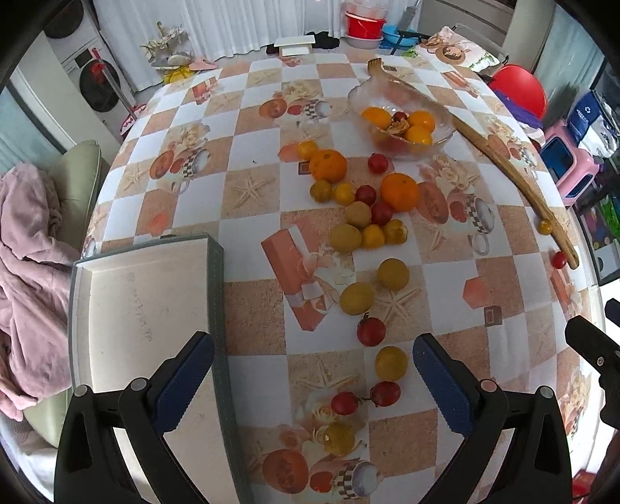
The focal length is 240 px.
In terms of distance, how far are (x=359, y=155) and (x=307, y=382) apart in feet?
0.775

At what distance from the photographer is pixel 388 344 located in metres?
0.184

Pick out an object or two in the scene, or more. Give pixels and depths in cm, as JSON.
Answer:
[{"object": "bowl", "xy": [401, 120], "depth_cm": 22.8}, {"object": "box", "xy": [143, 310], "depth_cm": 19.6}]

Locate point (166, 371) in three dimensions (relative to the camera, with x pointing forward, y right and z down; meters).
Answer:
(0.071, -0.055, 0.040)

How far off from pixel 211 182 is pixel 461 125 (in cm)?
34.9

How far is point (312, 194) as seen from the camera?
217mm

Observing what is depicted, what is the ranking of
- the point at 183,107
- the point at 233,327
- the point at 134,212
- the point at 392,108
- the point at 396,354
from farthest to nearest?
the point at 183,107, the point at 392,108, the point at 134,212, the point at 233,327, the point at 396,354

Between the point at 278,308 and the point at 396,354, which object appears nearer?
the point at 396,354

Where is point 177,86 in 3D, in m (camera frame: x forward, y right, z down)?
(0.336, -0.283, -0.375)

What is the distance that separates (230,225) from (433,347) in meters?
0.206

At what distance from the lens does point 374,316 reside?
0.193 metres

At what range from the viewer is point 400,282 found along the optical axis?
0.184 meters

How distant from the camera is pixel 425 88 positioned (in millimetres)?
296

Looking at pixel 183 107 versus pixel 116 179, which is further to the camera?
pixel 183 107

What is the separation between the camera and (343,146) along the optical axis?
0.252 metres

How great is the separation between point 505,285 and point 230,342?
0.279 metres

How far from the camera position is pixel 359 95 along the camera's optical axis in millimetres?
230

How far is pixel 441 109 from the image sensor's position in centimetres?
21.6
